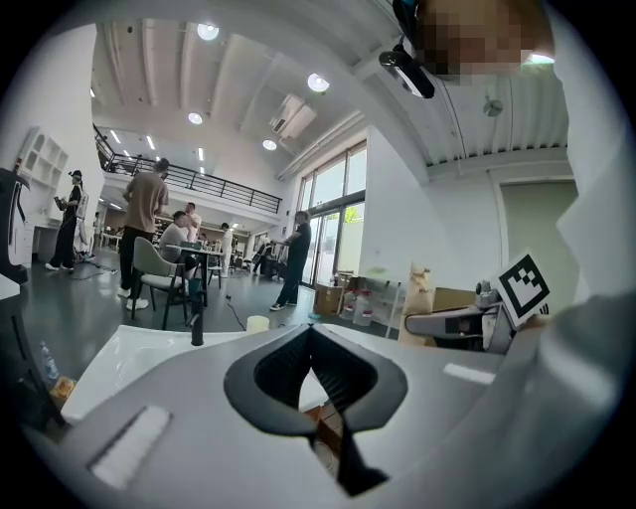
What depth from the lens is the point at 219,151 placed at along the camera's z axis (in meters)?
5.141

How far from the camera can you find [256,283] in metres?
4.114

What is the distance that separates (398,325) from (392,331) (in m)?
0.177

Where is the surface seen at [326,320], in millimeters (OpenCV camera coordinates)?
(182, 1070, 2194)

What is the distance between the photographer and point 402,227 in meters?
2.416

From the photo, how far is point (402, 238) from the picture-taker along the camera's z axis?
2.396 meters

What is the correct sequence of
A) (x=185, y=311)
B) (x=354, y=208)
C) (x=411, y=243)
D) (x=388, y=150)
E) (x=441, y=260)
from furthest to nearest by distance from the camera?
(x=354, y=208), (x=388, y=150), (x=411, y=243), (x=441, y=260), (x=185, y=311)

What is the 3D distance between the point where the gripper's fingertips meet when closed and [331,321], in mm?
2321

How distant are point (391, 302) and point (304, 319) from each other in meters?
1.357

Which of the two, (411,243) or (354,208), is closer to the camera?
(411,243)

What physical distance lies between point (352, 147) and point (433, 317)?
537.7 cm

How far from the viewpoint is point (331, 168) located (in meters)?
4.914

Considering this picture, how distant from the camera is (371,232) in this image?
9.552 feet

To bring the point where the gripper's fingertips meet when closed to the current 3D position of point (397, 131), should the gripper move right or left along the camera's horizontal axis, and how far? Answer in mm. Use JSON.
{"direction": "right", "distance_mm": 926}

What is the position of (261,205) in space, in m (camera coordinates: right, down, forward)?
(-2.395, -2.097, 6.470)

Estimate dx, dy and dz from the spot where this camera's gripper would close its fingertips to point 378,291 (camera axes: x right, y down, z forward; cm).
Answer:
(101.1, 59.7, 215.7)

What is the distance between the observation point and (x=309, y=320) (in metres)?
2.095

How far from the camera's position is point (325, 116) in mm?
3909

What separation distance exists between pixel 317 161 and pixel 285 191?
7.753ft

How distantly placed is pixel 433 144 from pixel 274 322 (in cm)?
332.6

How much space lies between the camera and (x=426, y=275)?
18.3 centimetres

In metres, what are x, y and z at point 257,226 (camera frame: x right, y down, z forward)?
(-2.729, -1.216, 6.931)

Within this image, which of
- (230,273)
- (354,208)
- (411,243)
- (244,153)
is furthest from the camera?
(244,153)

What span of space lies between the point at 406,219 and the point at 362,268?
49.72 inches

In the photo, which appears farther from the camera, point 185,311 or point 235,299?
point 235,299

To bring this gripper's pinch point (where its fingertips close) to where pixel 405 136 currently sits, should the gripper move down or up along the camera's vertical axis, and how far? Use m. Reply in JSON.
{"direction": "up", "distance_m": 1.473}

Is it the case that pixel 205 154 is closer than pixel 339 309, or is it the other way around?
pixel 339 309
